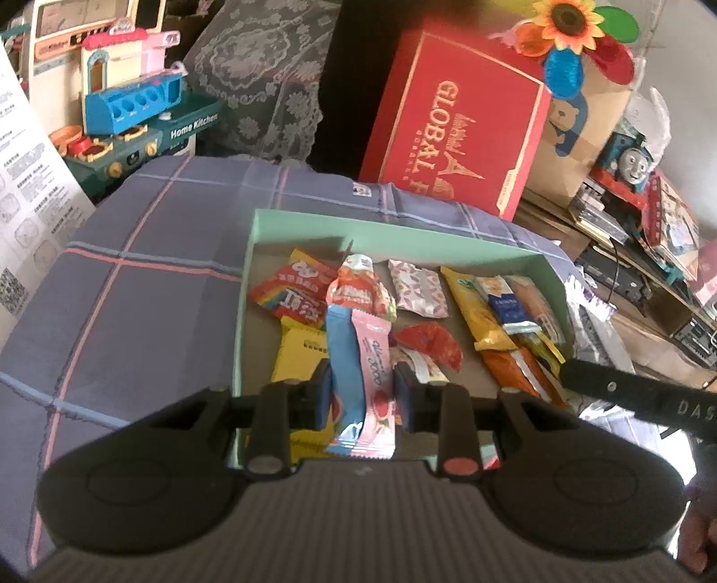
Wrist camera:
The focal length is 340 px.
Prompt: Depth of the red box at (453, 121) from the viewer, in cm?
Response: 57.8 cm.

Prompt: Depth of the surface at (459, 463) from the viewer, in cm?
Response: 6.0 cm.

Prompt: Depth of the yellow packet at (298, 354) from the viewer, in cm?
Response: 24.5 cm.

Prompt: Depth of the pink-and-blue packet at (359, 381) from the viewer, in cm?
Response: 14.2 cm.

Prompt: Depth of the bedspread at (148, 278) from the viewer, in cm?
Response: 28.3 cm.

Prompt: Depth of the surface at (625, 211) from the viewer, in cm?
Response: 76.3 cm.

Prompt: Looking at this photo, what's the depth of the surface at (390, 168), in cm?
Response: 62.1 cm.

